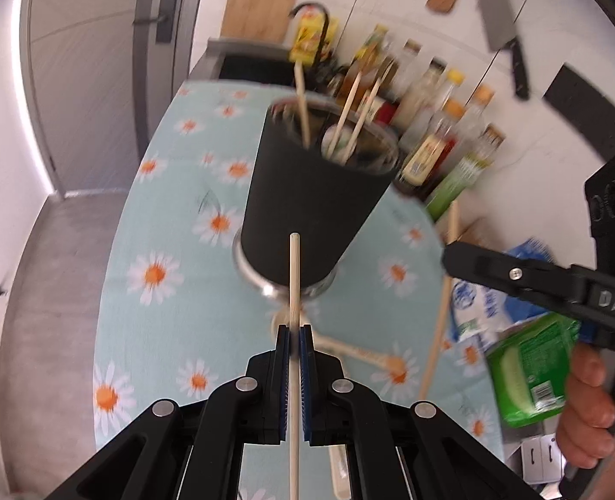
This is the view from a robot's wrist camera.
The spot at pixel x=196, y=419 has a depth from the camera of 0.065 m.
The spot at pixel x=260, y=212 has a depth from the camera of 0.209 m.
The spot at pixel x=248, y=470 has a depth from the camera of 0.159 m.
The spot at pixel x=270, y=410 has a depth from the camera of 0.069 m.
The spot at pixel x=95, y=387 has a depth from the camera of 0.153 m.
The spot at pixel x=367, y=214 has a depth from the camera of 0.204 m.
